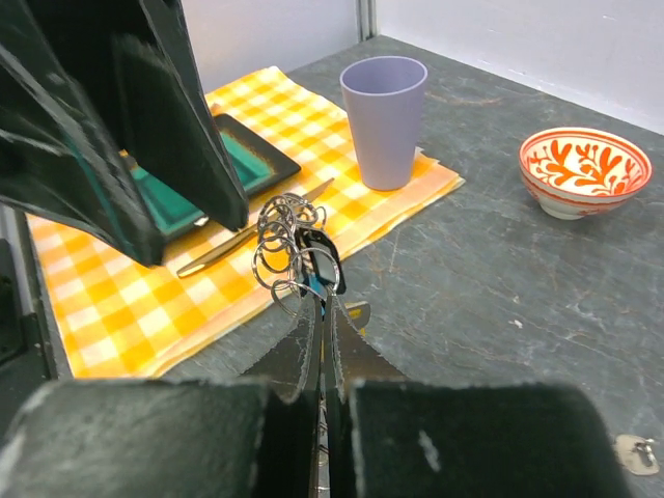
Depth reading at the surface at (579, 100)?
Answer: 0.569 m
What's the camera's distance to the surface at (600, 28)?
Answer: 0.519 m
Tell me which of the surface at (648, 328) and the surface at (350, 32) sits nearer to the lens.
Answer: The surface at (648, 328)
Answer this for the image: the surface at (168, 63) closer to the camera than the surface at (507, 238)? Return a boolean.
Answer: True
the camera and the surface at (458, 265) less than 0.2 m apart? Return a boolean.
Answer: False
